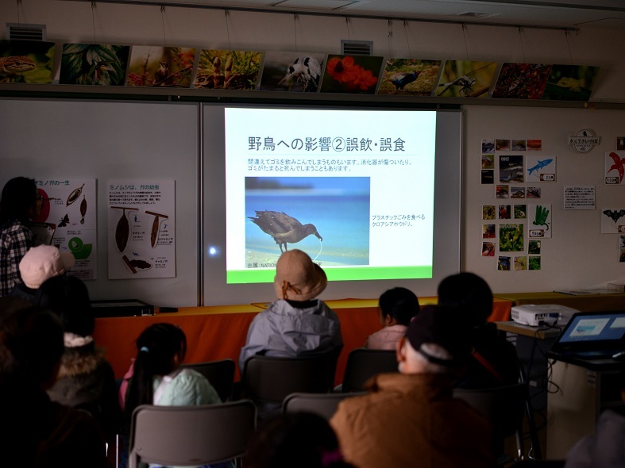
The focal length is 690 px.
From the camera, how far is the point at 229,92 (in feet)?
17.0

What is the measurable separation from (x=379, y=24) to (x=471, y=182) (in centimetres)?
150

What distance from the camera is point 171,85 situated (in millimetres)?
5025

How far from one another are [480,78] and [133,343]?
3426mm

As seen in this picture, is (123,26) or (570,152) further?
(570,152)

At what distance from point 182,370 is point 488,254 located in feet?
12.6

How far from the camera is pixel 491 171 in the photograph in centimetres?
585

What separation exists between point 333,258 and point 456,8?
7.02ft

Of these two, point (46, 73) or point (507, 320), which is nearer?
point (46, 73)

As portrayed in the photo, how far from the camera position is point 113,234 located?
501 centimetres

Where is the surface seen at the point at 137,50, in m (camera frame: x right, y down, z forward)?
(-1.23, -1.29, 4.86)

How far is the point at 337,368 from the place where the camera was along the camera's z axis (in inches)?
200

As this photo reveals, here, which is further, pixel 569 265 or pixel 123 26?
pixel 569 265

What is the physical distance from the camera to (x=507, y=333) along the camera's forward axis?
489 centimetres

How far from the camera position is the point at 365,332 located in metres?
5.26

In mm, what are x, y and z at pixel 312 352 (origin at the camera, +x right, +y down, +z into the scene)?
(0, 576, 3367)

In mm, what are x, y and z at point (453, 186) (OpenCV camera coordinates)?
(1160, -390, 5730)

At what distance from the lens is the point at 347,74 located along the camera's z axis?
5.34 m

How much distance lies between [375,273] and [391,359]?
7.68 feet

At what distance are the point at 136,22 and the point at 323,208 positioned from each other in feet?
6.39

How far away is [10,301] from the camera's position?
141 inches
